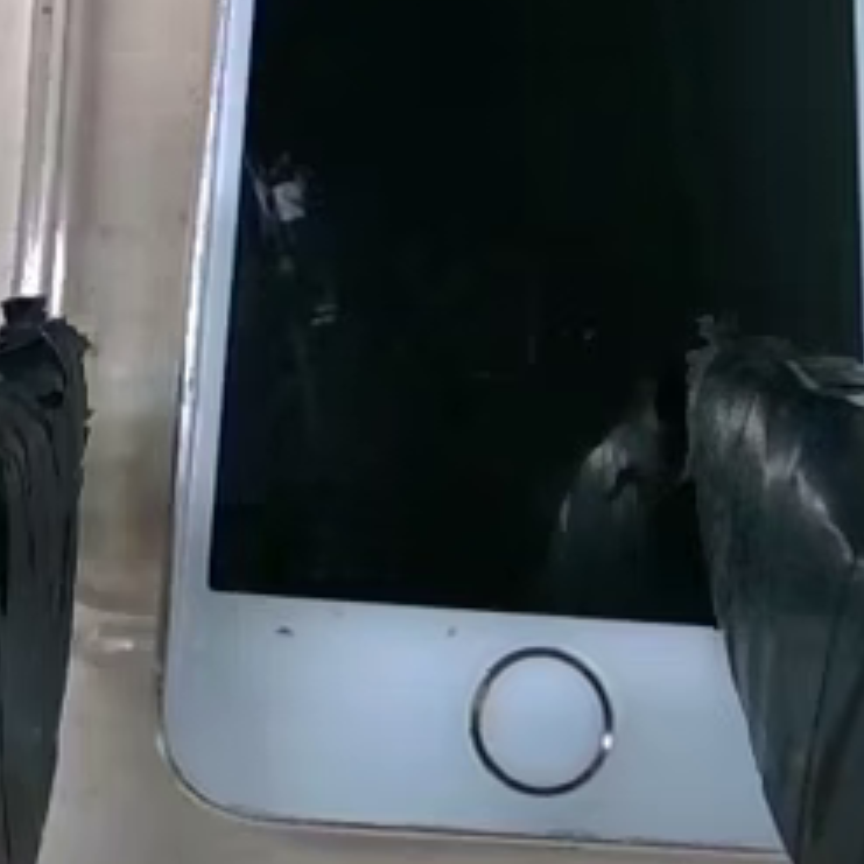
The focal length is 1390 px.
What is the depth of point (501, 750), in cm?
9.8
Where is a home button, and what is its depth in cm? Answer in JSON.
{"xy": [540, 725], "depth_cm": 9.8}
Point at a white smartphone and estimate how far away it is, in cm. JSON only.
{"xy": [550, 85], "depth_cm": 11.2}
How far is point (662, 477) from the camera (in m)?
0.103
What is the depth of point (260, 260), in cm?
10.7
